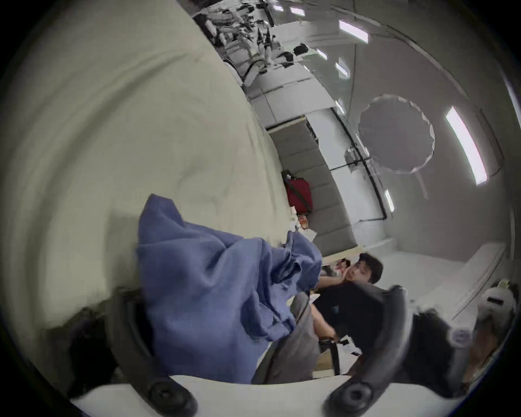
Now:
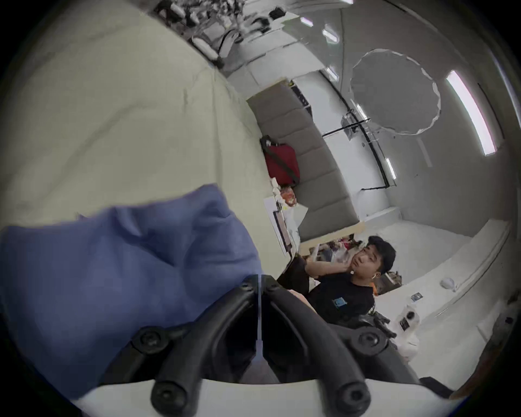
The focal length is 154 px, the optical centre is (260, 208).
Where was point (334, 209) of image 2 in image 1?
[338, 234]
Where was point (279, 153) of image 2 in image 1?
[296, 186]
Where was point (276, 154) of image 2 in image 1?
[295, 186]
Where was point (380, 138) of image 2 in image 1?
[380, 172]
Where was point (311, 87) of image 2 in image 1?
[318, 118]
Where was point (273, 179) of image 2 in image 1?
[293, 207]
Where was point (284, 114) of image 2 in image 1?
[302, 152]
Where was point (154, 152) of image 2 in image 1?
[253, 183]
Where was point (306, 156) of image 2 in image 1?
[318, 190]
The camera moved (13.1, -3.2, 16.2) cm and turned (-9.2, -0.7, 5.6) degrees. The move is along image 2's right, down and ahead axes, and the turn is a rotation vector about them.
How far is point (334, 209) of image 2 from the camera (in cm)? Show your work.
Same point in image 1: (338, 234)
Lens distortion: too large to triangulate
Estimated depth ≈ 77.9 cm
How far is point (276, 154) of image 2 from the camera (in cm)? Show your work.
Same point in image 1: (295, 186)
Lens distortion: small
Corrected for the turn = (295, 186) rotated by (9.2, 0.7, -5.6) degrees = (295, 156)
Disparity in x = 295 - 276 = 19 px
Pixels from centre = 295 - 260 = 35 px
Depth = (focal length · move right - pixels from centre · move ahead) / disparity = (154 · 13.1 - 35 · 16.2) / 19 = (2017.4 - 567) / 19 = 1450.4 / 19 = 76.3 cm
